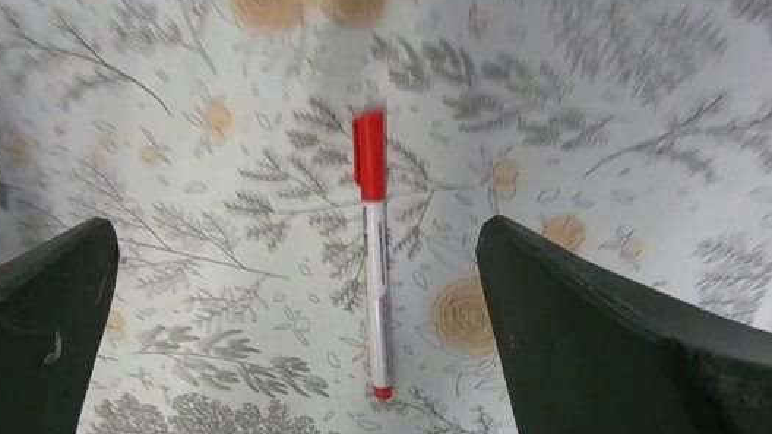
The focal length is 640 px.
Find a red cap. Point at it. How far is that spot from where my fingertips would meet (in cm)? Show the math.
Where the fingertips would meet: pixel (296, 229), depth: about 14.9 cm
Red cap: pixel (369, 123), depth: about 29.5 cm
Forward = object depth - fingertip depth = 29.5 - 14.9 = 14.6 cm
Right of the fingertips: about 3.3 cm
Down from the fingertips: about -3.1 cm
Total distance = sqrt(forward^2 + right^2 + down^2) = sqrt(14.6^2 + 3.3^2 + (-3.1)^2) = 15.3 cm
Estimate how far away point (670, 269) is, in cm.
27.6
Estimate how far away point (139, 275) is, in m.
0.339
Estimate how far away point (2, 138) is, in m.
0.345
